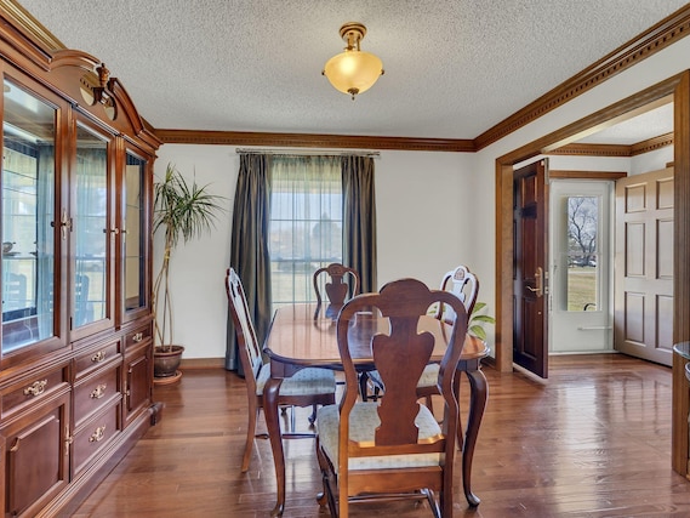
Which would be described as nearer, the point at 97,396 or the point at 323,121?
the point at 97,396

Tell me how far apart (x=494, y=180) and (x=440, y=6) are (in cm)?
247

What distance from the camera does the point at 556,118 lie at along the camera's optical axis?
316cm

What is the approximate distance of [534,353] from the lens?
3764 mm

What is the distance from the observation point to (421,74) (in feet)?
9.00

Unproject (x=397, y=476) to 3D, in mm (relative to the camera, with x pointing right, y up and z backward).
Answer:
(197, -834, -1422)

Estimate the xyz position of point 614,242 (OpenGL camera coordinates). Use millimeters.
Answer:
(3326, 213, -4695)

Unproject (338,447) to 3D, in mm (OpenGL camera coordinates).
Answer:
(-26, -721, -1413)

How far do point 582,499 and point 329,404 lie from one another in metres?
1.38

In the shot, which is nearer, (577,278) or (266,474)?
(266,474)

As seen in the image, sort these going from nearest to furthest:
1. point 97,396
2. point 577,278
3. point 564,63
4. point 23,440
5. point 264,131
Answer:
point 23,440 < point 97,396 < point 564,63 < point 264,131 < point 577,278

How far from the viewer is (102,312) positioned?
207 centimetres

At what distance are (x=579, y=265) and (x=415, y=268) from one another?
2088mm

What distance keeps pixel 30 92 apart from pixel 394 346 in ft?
5.96

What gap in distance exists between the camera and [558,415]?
292cm

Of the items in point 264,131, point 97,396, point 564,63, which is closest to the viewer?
point 97,396

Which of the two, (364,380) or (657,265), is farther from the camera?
(657,265)

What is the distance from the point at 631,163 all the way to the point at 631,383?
2.72 m

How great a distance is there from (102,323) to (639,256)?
5.39 m

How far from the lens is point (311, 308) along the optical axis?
10.2 ft

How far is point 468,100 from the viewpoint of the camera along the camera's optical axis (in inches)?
128

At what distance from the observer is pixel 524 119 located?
3.52m

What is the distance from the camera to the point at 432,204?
4.42m
